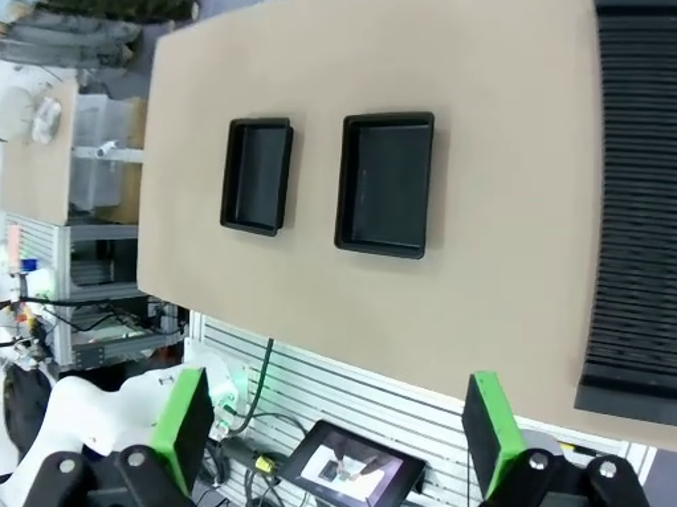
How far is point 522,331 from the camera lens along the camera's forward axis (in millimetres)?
550

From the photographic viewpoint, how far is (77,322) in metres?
2.24

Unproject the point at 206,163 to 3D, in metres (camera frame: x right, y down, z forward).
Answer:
(-0.256, -0.174, 0.881)

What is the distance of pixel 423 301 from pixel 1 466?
3350 millimetres

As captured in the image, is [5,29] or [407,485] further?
[5,29]

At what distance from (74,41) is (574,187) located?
9.236 feet

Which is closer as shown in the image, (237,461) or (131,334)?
(237,461)

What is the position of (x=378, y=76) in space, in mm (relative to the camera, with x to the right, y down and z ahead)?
(58, -257, 652)

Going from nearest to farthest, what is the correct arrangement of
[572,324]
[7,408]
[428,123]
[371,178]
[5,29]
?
[572,324] < [428,123] < [371,178] < [7,408] < [5,29]

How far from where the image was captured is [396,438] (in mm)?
822

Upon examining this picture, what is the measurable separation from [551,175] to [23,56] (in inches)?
108.56

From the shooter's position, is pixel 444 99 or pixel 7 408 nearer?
pixel 444 99

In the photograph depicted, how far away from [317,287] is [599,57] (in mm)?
519

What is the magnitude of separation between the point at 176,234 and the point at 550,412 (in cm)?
76.8

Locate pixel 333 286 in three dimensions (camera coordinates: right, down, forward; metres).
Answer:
(-0.008, 0.050, 0.717)

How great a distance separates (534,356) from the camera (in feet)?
1.78

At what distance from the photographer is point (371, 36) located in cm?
65.4

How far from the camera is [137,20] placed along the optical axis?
2.11m

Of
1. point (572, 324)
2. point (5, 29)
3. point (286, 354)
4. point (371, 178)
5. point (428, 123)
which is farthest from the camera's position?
point (5, 29)

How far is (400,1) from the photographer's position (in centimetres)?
62.0

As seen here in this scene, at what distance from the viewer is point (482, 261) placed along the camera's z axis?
57.8 centimetres

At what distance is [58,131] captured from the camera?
5.481 feet

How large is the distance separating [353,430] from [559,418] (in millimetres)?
456
